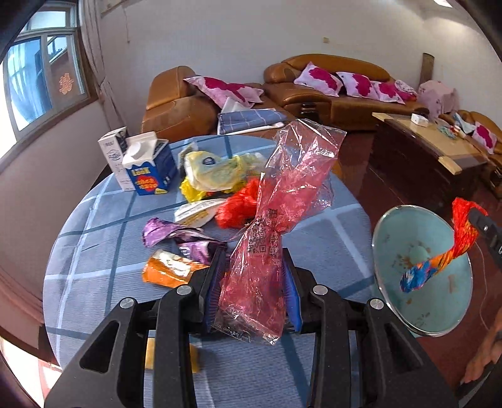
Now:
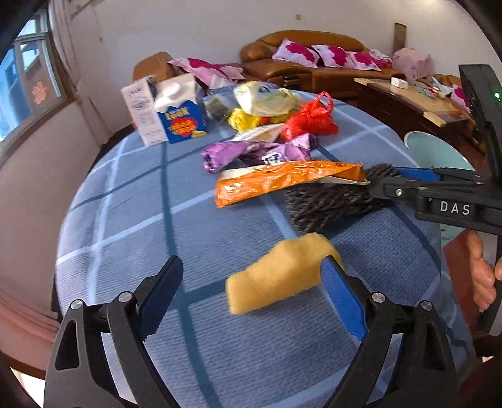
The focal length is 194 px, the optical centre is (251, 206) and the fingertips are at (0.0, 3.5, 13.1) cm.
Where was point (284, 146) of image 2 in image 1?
[191, 246]
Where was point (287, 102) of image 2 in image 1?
[234, 175]
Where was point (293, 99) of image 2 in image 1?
[243, 170]
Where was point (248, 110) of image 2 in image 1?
[192, 182]
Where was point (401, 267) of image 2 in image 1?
[251, 392]
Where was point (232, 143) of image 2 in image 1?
[162, 224]
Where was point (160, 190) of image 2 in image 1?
[115, 247]
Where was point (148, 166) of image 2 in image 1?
[116, 216]
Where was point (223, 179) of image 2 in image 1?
[152, 257]
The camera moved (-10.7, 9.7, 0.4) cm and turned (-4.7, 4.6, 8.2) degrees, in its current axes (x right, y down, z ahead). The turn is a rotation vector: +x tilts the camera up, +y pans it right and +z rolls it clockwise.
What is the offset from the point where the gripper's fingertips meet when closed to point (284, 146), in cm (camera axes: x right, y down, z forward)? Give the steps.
Same point in image 1: (191, 246)
Lens distortion: small
Without the rotation = (191, 246) rotated by (4.7, -4.6, -8.2) degrees = (180, 240)
Disparity in x = 180 - 284 = -104 px
Pixels from centre = 180 - 251 = -71 px
Depth = (focal length · move right - pixels from centre · move ahead) / disparity = (194 · (-10.7) - (-71) · 0.4) / (-104) = (-2075.8 - (-28.4)) / (-104) = -2047.4 / (-104) = 19.7 cm
Right of the camera ≈ 3.5 cm
Down from the camera ≈ -6.3 cm
Offset = (right, down, depth) - fingertips = (3.5, -6.3, 19.7) - (0.0, 3.5, 13.1) = (3.5, -9.8, 6.6) cm
Would the fingertips close on that exact spot? no
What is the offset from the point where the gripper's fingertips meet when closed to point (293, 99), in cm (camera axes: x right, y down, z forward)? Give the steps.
Same point in image 1: (243, 170)
Lens distortion: too large to triangulate
Depth by eye ≈ 26.5 cm
Right of the camera ≈ 6.6 cm
Down from the camera ≈ -16.8 cm
Offset = (right, down, depth) - fingertips = (6.6, -16.8, 26.5) - (0.0, 3.5, 13.1) = (6.6, -20.3, 13.4) cm
Would the fingertips close on that exact spot? no
